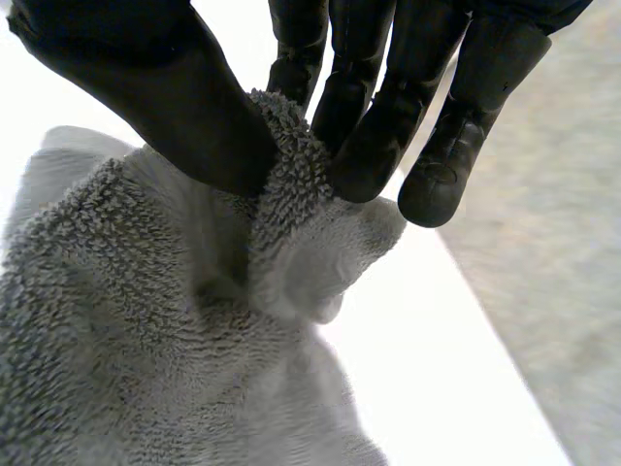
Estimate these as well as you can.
How far does the surface at x=543, y=328 sit from the surface at x=574, y=346?
1) 21cm 2) 4cm 3) 10cm

2

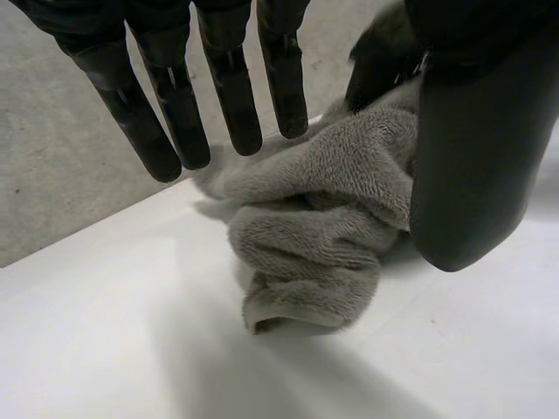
How far does the surface at x=44, y=142 sit from the surface at x=17, y=19?
1) 27cm 2) 11cm 3) 7cm 4) 17cm

4

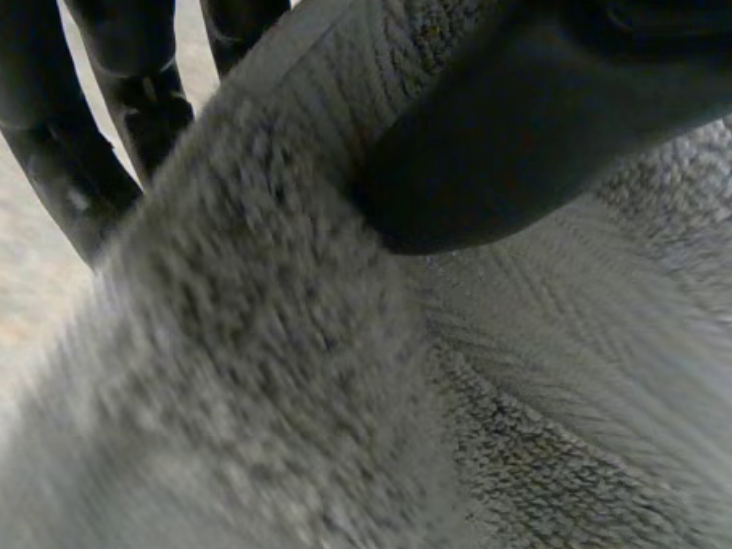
How far does the surface at x=8, y=290 sit from the surface at x=28, y=218?
1) 16cm 2) 4cm 3) 8cm 4) 2cm

3

